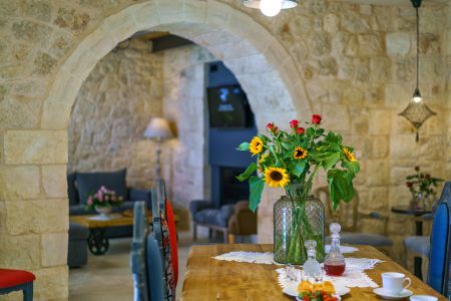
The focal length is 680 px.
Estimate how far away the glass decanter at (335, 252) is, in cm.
276.2
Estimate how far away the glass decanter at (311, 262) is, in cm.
253.7
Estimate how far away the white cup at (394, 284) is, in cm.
239.6
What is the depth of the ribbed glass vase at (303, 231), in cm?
292.2
